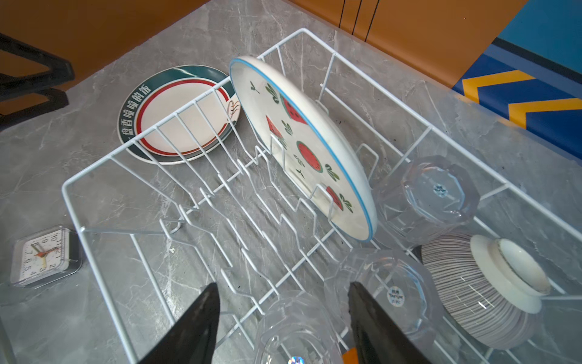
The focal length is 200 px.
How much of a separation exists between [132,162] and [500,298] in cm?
48.9

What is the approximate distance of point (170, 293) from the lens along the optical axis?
0.265 meters

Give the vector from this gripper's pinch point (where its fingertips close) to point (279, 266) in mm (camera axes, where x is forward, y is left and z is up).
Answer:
(180, 5, -62)

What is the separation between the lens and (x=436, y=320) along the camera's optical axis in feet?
0.499

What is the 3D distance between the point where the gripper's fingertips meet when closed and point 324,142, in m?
0.083

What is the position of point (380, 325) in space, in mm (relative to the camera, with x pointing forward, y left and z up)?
(67, -32, -46)

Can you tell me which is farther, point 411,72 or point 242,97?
point 411,72

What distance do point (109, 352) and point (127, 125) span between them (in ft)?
0.962

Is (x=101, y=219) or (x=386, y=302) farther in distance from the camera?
(x=101, y=219)

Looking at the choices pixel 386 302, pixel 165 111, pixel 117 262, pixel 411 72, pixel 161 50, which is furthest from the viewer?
pixel 161 50

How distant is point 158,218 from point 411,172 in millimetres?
334

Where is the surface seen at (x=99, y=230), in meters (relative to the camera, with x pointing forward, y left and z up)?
(0.263, 0.238, -0.065)

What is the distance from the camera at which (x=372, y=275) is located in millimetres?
165

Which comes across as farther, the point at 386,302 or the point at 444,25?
the point at 444,25

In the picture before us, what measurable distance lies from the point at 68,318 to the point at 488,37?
0.713 m

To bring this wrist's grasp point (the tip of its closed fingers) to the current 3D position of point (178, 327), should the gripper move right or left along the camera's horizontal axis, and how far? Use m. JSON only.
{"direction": "left", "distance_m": 0.034}

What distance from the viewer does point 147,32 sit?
0.499 m

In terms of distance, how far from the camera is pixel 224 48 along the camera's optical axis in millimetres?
442

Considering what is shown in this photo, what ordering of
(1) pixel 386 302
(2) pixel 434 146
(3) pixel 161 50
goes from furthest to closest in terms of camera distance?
(3) pixel 161 50 > (2) pixel 434 146 > (1) pixel 386 302

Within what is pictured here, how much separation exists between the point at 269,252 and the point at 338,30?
1.507 ft

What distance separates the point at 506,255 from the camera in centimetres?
20.0

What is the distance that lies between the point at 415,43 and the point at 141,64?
1.846 feet

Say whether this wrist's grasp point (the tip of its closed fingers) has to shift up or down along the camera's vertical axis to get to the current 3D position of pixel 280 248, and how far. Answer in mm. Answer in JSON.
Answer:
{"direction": "down", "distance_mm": 43}

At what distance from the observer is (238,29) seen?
1.526 ft

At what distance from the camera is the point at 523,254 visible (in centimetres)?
19.7

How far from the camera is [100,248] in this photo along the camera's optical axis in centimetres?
29.0

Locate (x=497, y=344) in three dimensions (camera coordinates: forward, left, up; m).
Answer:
(0.186, -0.194, -0.143)
